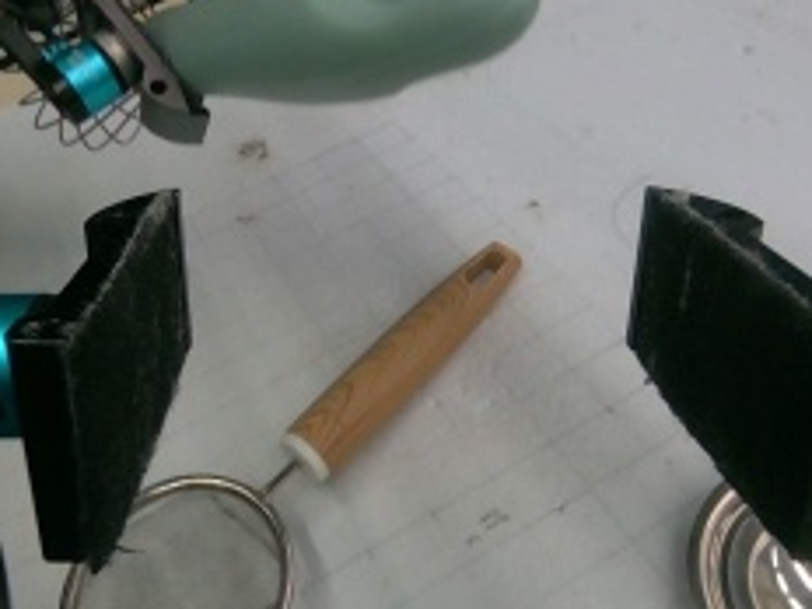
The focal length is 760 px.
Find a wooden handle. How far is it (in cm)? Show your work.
Location: (362, 400)
Edge pixels: (384, 333), (428, 377)
Apparent size = √((428 - 384)² + (377 - 333)²) = 62 px
Actual size ≈ 2.2 cm
Depth = focal length × actual size / apparent size = 760 × 2.2 / 62 = 27.0 cm
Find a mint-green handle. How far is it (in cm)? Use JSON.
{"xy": [376, 12], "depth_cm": 9.8}
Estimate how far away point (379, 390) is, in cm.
26.0
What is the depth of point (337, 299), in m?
0.324
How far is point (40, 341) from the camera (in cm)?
6.9
